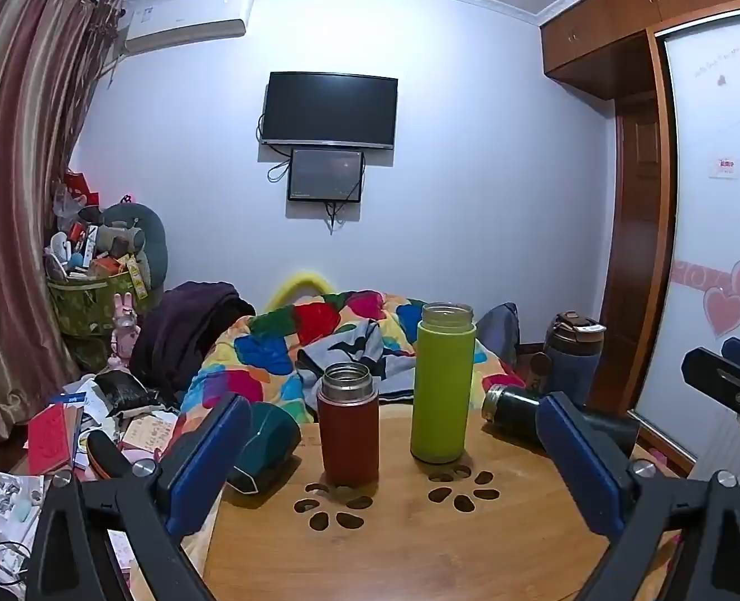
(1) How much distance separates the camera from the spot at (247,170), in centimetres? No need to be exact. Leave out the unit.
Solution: 175
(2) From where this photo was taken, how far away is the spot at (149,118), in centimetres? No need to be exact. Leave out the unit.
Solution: 155
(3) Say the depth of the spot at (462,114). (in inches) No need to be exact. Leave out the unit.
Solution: 72
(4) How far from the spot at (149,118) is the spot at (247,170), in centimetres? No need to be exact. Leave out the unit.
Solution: 79
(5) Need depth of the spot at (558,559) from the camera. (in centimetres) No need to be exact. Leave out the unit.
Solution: 20
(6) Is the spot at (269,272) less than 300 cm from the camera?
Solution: yes
